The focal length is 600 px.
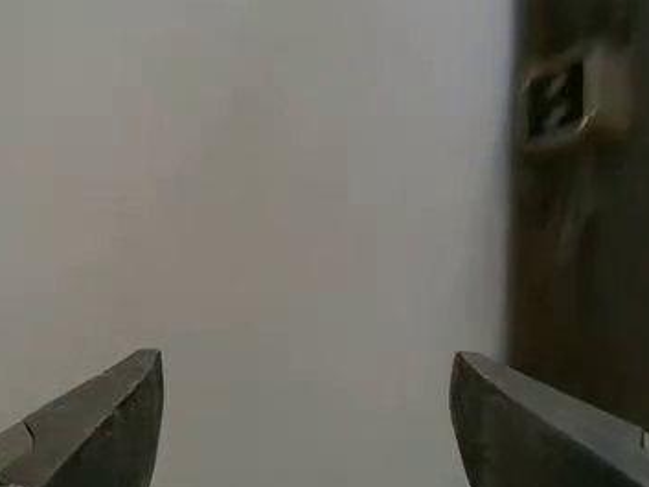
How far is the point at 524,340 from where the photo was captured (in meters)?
0.337

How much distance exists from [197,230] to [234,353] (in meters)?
0.059

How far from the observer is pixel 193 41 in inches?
11.16

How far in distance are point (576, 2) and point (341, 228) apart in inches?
7.56

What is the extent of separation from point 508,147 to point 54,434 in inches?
12.92

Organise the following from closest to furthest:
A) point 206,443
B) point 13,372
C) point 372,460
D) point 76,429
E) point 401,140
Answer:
point 76,429 → point 13,372 → point 206,443 → point 372,460 → point 401,140

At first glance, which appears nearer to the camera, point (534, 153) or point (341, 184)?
point (341, 184)

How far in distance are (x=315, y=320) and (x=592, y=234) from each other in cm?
15.8

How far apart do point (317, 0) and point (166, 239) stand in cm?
15.0

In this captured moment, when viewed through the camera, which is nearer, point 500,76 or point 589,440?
point 589,440

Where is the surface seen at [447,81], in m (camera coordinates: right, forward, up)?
(0.066, 0.345, 0.088)

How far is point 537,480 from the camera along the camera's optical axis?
0.081m

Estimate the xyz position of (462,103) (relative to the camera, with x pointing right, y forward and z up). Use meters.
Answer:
(0.074, 0.347, 0.076)

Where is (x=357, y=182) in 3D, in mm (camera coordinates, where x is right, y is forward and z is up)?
(16, 313, 31)

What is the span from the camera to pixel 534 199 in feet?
1.143

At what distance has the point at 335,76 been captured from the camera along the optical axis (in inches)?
12.40

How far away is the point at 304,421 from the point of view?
11.04 inches

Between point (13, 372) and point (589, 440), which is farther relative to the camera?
point (13, 372)

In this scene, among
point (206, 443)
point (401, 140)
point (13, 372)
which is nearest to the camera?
point (13, 372)

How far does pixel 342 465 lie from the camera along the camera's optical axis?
28.6 centimetres

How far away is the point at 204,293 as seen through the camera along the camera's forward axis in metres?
0.269

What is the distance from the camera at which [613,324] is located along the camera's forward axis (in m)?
0.331

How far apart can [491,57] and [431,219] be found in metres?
0.105
